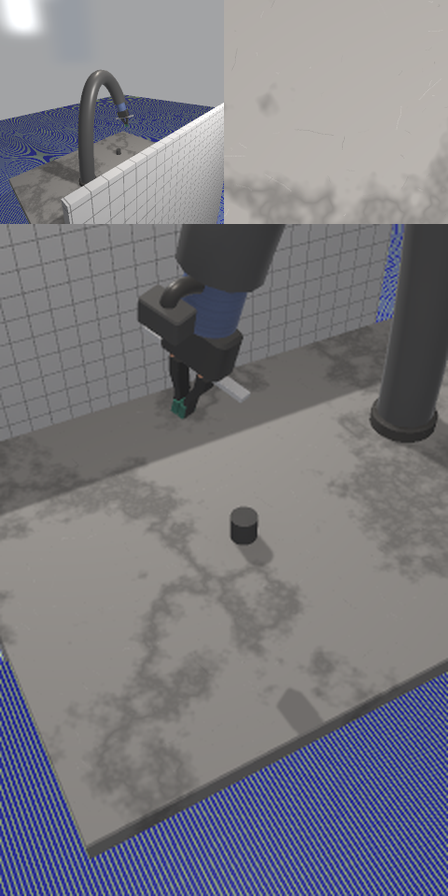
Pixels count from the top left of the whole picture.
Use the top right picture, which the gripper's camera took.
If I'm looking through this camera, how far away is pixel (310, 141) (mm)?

317

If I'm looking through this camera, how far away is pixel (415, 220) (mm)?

333

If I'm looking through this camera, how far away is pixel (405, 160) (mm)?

333

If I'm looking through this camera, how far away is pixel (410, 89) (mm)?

337

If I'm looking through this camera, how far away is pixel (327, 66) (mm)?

323

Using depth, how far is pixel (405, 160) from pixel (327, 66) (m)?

0.082

